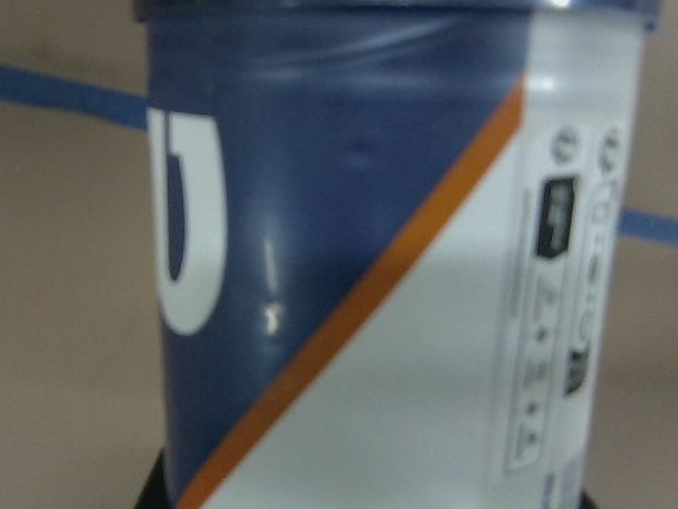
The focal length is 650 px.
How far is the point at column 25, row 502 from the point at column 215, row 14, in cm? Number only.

20.1

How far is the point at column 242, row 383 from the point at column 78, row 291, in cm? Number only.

13.0

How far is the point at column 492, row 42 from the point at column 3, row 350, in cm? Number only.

18.2

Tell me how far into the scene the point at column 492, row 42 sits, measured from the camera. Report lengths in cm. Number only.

7.9

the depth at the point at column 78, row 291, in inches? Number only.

7.9

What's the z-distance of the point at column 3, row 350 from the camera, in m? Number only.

0.199

